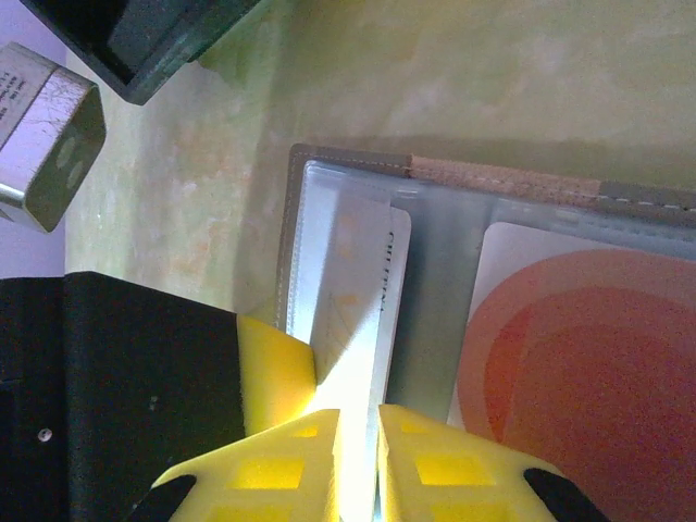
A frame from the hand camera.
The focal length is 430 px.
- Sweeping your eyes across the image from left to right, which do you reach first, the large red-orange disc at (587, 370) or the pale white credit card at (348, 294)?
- the pale white credit card
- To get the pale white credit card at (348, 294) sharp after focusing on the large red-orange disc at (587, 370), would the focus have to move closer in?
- no
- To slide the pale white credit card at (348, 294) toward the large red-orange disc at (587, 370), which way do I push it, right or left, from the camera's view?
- right
